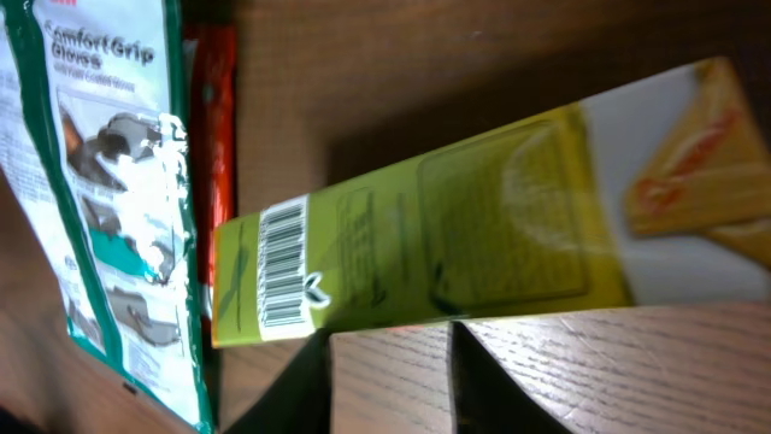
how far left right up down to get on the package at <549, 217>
1.4 inches right, then 1.4 inches up
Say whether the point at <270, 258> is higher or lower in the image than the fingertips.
higher
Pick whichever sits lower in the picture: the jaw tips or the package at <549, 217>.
the jaw tips
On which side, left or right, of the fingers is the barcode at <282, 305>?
left
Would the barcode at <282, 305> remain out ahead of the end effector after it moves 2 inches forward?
no
